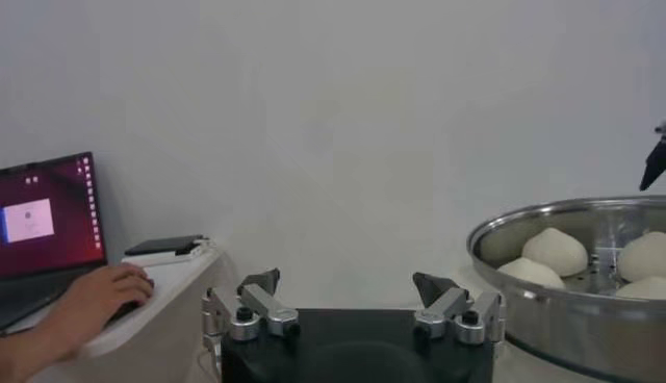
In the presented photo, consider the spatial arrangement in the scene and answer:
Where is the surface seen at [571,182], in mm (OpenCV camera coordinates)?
(444, -19, 636)

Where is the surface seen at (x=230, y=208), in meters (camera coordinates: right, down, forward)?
(-0.221, 0.034, 0.727)

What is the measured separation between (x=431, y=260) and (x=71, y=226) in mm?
775

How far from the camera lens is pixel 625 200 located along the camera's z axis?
0.454 metres

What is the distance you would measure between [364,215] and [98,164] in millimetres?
599

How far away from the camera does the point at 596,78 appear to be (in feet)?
1.949

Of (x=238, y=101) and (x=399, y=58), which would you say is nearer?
(x=399, y=58)

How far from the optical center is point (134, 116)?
723 millimetres

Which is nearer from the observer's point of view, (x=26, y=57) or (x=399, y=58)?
(x=399, y=58)

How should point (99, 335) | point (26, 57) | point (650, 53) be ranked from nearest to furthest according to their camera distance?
point (99, 335)
point (650, 53)
point (26, 57)

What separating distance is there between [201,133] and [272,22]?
0.865 ft

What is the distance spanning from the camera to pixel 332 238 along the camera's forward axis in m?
0.711

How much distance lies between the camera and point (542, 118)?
62.2 centimetres

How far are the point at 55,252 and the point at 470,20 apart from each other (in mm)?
972

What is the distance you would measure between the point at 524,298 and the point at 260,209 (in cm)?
52.8

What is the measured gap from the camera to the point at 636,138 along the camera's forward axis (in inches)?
23.74

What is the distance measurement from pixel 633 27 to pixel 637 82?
0.297 ft

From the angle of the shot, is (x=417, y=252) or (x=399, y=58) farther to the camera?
(x=417, y=252)

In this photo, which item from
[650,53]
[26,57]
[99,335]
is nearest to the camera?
[99,335]

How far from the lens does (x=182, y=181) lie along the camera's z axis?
0.732 meters

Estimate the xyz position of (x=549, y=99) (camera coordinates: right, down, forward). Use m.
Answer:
(0.390, -0.169, 0.614)

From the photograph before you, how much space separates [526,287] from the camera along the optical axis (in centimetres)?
30.8

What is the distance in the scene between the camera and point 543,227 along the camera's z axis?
1.607 ft
